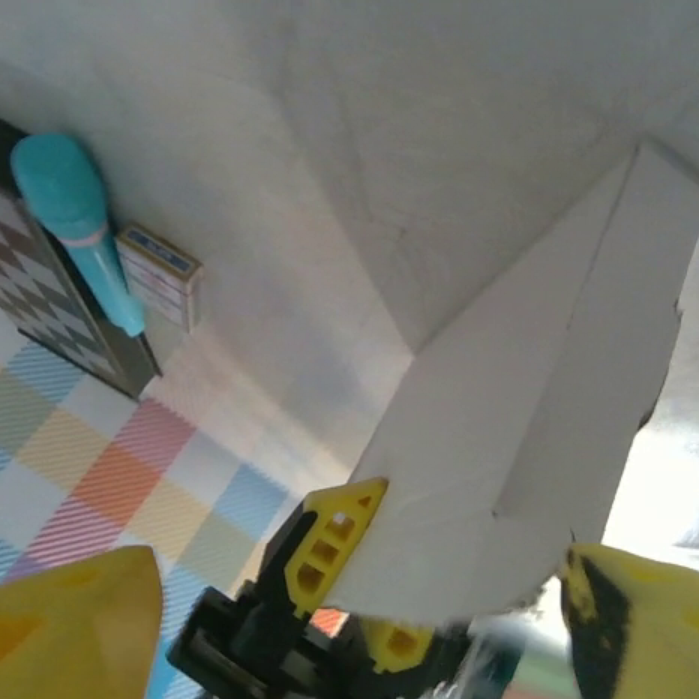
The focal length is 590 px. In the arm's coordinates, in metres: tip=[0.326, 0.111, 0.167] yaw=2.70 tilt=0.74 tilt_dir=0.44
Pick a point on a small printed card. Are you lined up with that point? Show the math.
Small printed card: at (159, 273)
Where the gripper would land if lowered straight down: (634, 63)
Offset right in the picture ~ -0.241 m
Offset up in the picture ~ -0.215 m
Picture right, in the arm's axes = (cos(yaw), sin(yaw)) = (cos(2.70), sin(2.70)) = (-0.904, 0.427)
Picture up, in the arm's axes = (-sin(yaw), cos(yaw)) = (-0.427, -0.904)
Move = offset right * picture right + offset up * picture up = -0.241 * (-0.904, 0.427) + (-0.215) * (-0.427, -0.904) = (0.310, 0.091) m
Target = tip + move = (0.326, 0.111) + (0.310, 0.091) = (0.636, 0.202) m
Length of the move = sqrt(0.310**2 + 0.091**2) = 0.323 m
Lined up (within 0.02 m)? 0.323 >= 0.02, so no
